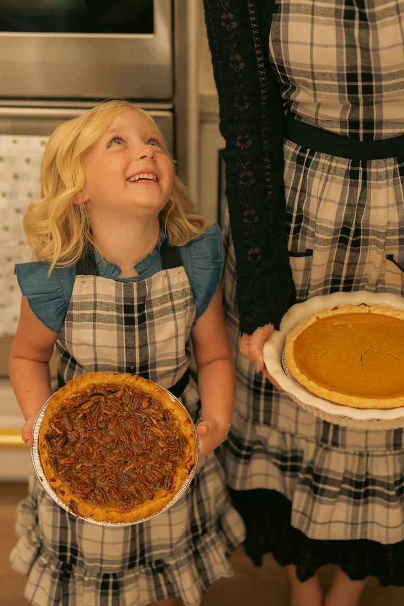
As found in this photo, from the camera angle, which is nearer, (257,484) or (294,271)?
(294,271)

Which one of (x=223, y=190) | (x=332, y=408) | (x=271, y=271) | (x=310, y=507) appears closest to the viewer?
(x=332, y=408)

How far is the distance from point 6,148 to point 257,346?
2.67 feet

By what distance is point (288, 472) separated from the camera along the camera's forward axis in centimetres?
119

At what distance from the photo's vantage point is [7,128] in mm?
1281

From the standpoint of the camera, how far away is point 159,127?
1270 mm

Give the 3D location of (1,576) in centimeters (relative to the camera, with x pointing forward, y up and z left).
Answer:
(142, -78, 57)

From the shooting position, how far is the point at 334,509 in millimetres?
1140

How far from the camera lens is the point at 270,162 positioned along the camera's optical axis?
3.13ft

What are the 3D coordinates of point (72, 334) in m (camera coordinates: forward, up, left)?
(1.01, -0.06, 0.26)

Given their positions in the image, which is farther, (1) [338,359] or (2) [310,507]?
(2) [310,507]

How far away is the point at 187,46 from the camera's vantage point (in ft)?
3.95

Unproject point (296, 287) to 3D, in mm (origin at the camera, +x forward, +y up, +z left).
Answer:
(1063, 32, -202)

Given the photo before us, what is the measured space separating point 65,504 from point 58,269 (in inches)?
17.3

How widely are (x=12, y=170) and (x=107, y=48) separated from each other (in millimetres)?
380

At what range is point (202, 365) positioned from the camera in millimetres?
1123

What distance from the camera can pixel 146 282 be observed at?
1.01 m

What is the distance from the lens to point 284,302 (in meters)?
1.01

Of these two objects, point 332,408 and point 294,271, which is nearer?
point 332,408

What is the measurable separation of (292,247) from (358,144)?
233 mm

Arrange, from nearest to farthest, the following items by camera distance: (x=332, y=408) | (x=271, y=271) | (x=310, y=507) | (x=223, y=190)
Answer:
(x=332, y=408), (x=271, y=271), (x=310, y=507), (x=223, y=190)

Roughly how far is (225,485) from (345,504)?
0.30 m

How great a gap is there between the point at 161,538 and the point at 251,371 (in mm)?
421
